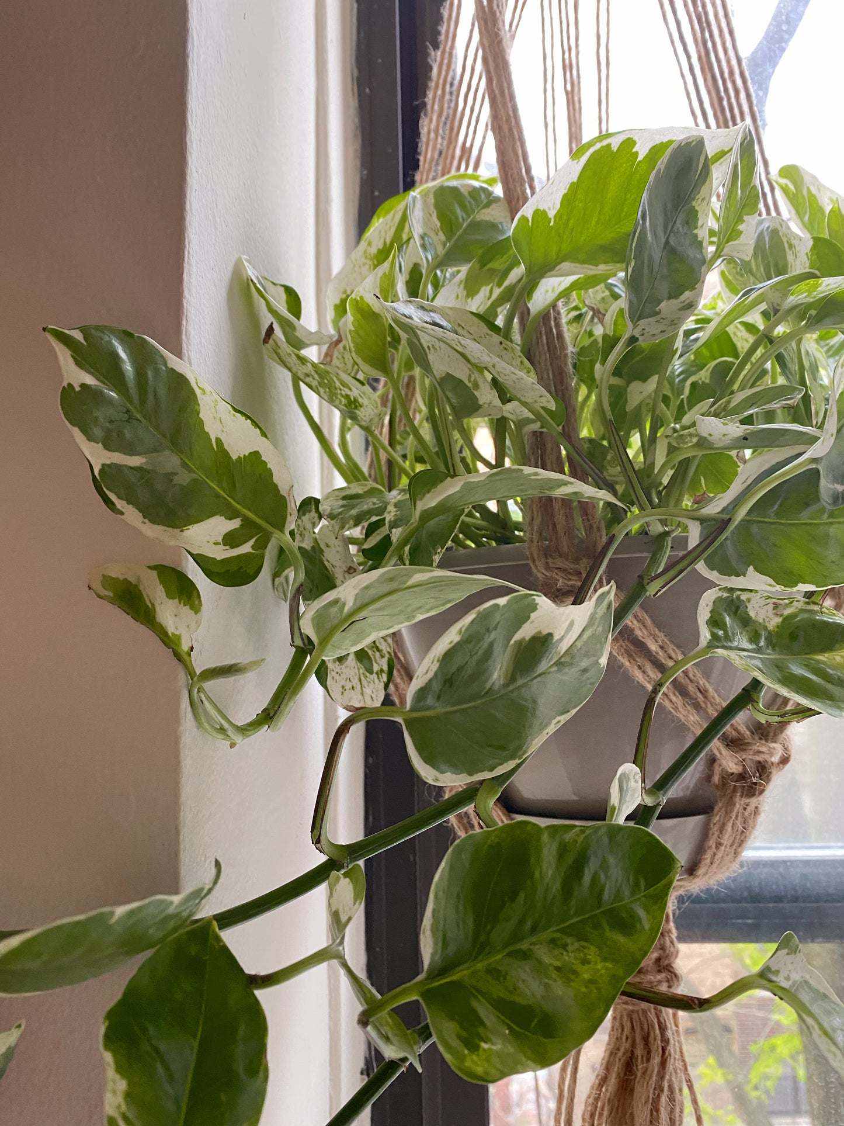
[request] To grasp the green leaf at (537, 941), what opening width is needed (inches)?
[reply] 2.2 inches.
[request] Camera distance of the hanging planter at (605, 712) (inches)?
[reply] 15.7 inches.
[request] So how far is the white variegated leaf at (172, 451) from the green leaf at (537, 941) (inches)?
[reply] 6.5 inches.
